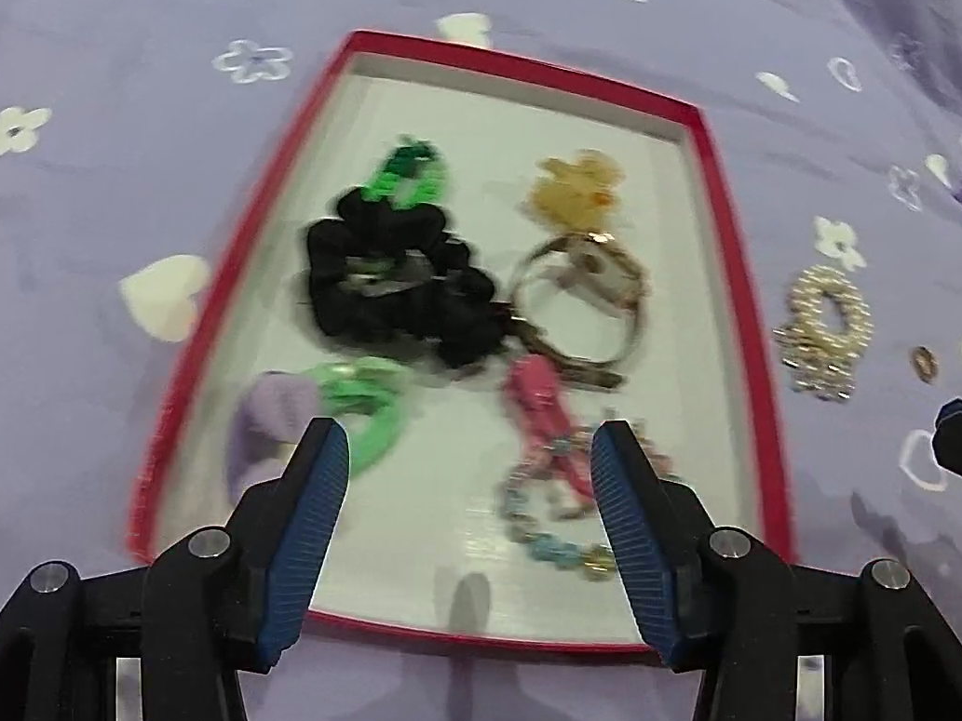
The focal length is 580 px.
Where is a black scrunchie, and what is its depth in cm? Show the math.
Pixel: (451, 308)
Endpoints: (306, 252), (494, 299)
Size in the image = √((494 − 306)² + (299 − 252)²) = 194 px
Physical size ≈ 7.4 cm
Depth = focal length × physical size ÷ size in the image = 580 × 7.4 ÷ 194 = 22.1 cm
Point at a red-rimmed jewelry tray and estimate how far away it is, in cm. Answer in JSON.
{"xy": [426, 555], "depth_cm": 17.4}
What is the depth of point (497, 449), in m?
0.201
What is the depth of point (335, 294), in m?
0.207
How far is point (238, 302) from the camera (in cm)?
20.7
